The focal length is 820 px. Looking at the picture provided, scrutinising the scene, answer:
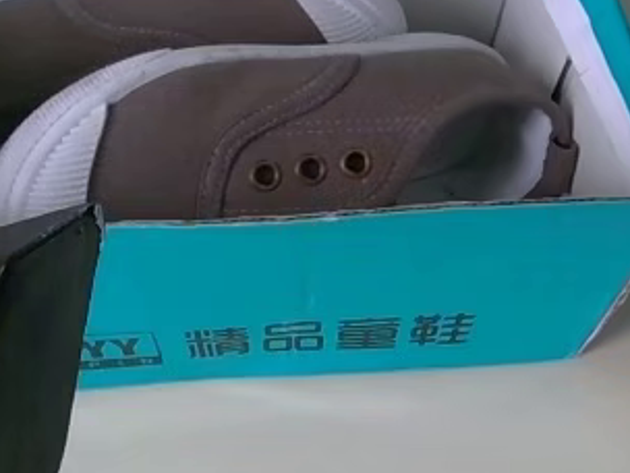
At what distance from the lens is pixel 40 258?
8.1cm

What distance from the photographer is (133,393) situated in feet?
0.742

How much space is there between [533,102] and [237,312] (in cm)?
9.6

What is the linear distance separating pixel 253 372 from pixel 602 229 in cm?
10.0

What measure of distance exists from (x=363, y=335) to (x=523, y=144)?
70 millimetres

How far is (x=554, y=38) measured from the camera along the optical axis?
0.753ft

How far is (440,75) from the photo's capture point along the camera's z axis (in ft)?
0.703

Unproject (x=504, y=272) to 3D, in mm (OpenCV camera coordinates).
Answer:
(43, 8, 188)

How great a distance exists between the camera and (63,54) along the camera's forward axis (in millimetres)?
235

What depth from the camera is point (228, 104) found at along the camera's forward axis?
203 millimetres

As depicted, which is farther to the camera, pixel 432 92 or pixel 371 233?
pixel 432 92

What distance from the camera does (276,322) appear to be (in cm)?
20.3

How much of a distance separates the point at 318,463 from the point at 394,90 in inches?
3.85

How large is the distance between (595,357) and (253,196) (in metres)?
0.105

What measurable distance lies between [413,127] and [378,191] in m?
0.019

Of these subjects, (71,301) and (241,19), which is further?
(241,19)

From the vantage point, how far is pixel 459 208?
0.165 m

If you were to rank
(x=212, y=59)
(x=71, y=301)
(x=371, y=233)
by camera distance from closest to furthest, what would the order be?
(x=71, y=301), (x=371, y=233), (x=212, y=59)

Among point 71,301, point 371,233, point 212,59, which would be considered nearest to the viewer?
point 71,301

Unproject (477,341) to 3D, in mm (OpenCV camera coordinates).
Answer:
(42, 27, 216)

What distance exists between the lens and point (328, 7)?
0.761 ft

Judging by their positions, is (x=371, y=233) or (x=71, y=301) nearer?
(x=71, y=301)

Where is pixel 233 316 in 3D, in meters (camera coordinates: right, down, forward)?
(-0.020, 0.019, 0.200)
